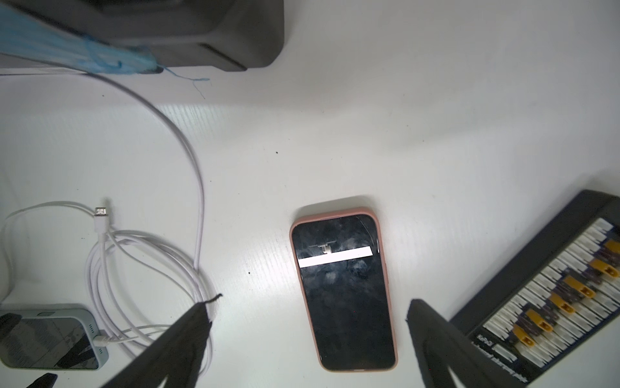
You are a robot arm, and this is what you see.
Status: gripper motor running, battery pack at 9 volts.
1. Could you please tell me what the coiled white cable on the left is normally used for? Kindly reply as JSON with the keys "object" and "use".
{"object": "white cable", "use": "charging or connecting electronic devices"}
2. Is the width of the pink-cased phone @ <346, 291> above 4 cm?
yes
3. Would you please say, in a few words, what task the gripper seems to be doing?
Possibly reaching for a phone
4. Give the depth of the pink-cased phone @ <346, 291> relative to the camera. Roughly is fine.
19 cm
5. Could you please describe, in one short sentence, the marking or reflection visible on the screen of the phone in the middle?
A bright white strip runs across the upper part of the dark screen.
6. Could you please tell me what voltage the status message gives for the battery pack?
9 volts
